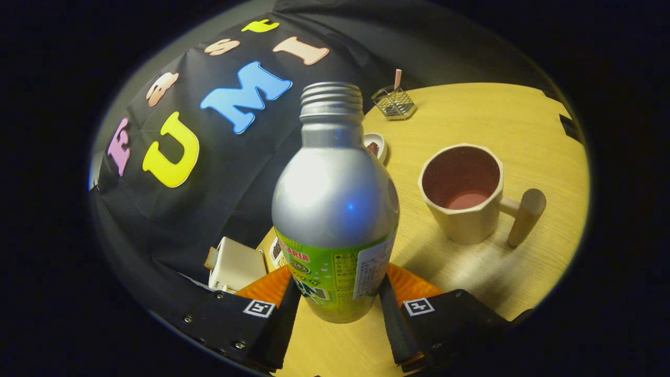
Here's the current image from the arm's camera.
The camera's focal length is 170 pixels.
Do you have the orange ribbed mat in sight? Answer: nope
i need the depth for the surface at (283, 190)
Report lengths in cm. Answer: around 7.5 centimeters
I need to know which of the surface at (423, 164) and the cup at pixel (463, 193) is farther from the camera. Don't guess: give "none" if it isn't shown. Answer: the surface at (423, 164)
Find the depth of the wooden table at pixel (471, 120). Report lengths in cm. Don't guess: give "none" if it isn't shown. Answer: around 27.6 centimeters
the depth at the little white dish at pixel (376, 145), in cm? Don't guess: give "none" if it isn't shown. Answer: around 43.4 centimeters
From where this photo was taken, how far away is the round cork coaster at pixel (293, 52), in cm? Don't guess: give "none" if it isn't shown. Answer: none
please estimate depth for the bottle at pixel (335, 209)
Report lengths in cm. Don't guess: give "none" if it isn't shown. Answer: around 6.7 centimeters
